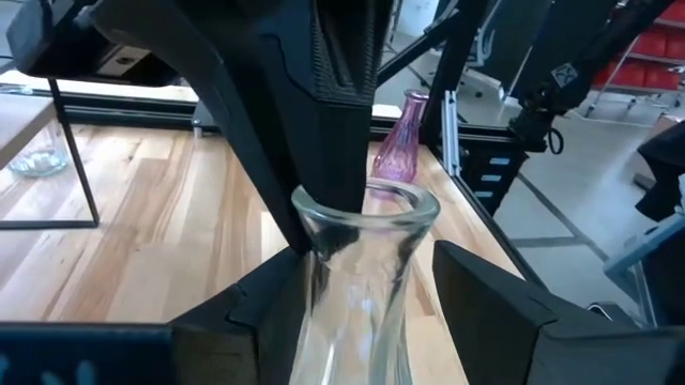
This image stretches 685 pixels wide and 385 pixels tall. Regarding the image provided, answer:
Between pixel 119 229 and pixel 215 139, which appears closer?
pixel 119 229

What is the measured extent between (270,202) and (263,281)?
2.5cm

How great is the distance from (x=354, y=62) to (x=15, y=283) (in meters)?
0.388

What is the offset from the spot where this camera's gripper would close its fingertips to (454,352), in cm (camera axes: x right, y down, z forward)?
(9.5, 13.1, 22.0)

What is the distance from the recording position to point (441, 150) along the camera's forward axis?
672 millimetres

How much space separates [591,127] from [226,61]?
15.342ft

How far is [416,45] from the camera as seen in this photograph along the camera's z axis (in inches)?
22.17

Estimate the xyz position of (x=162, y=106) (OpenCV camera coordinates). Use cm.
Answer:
(-31.4, -15.3, 59.3)

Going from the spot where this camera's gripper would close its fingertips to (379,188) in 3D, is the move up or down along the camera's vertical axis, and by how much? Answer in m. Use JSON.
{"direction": "up", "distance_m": 0.021}

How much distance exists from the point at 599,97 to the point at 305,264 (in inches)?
205.90

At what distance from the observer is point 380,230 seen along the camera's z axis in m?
0.085

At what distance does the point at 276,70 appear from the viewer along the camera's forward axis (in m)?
0.080

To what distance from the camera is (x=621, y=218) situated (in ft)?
7.658

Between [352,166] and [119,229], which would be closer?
[352,166]

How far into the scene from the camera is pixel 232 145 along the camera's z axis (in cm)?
9.2

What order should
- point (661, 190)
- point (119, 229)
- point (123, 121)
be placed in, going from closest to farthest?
point (119, 229) < point (123, 121) < point (661, 190)

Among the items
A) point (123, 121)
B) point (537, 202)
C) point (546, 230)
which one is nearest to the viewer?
point (123, 121)

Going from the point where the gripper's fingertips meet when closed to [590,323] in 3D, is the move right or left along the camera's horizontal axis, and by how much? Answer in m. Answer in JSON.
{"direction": "right", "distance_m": 0.032}

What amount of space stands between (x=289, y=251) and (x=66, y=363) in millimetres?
61

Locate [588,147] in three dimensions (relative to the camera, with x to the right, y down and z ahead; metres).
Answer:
(2.361, -0.470, 3.330)

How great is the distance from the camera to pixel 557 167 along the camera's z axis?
2.822 m

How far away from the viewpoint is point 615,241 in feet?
6.854

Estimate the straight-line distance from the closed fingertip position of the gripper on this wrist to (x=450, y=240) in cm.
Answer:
38.1

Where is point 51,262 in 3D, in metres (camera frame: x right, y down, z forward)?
(-0.284, 0.065, 0.333)

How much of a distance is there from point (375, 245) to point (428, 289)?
0.326 m

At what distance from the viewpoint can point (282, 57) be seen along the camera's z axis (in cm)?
7.8

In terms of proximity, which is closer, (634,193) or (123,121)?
(123,121)
